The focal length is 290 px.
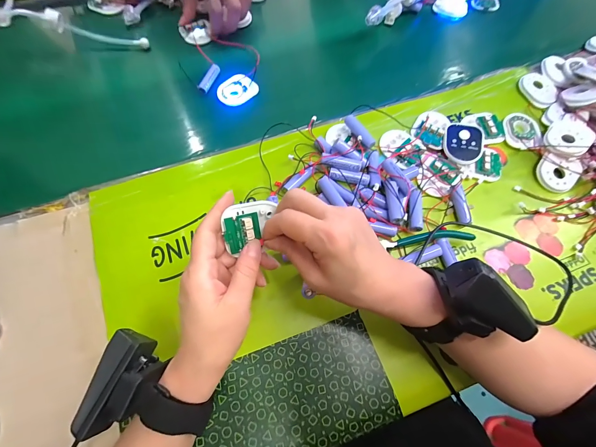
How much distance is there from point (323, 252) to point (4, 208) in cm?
48.8

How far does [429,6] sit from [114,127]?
0.661 m

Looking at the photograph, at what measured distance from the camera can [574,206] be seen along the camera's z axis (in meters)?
0.363

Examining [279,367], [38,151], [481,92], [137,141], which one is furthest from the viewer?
[137,141]

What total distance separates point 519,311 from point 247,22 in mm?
563

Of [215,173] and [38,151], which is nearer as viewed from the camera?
[215,173]

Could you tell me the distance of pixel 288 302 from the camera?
0.315 m

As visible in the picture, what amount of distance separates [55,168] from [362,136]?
50.8 cm

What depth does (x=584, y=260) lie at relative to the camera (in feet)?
1.101

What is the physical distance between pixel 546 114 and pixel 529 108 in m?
0.023

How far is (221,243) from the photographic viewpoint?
0.255 metres

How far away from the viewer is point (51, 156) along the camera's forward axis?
0.500 m

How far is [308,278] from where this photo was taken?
23.4 centimetres

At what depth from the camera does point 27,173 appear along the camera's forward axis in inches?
17.98

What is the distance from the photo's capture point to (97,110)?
1.963 ft

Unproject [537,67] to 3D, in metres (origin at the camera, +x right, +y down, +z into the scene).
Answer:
(0.370, -0.241, 0.455)

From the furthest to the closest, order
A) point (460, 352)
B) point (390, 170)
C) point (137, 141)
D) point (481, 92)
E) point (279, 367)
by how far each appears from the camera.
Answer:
1. point (137, 141)
2. point (481, 92)
3. point (390, 170)
4. point (279, 367)
5. point (460, 352)

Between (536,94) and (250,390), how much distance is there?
0.552m

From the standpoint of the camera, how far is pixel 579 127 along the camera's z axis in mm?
380

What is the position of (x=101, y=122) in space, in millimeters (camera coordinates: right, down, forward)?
(-399, -206, 597)

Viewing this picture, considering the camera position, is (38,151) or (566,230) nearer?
(566,230)

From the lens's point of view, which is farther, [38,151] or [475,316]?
[38,151]

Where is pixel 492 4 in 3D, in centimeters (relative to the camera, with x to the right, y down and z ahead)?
(36.0, -40.7, 54.5)
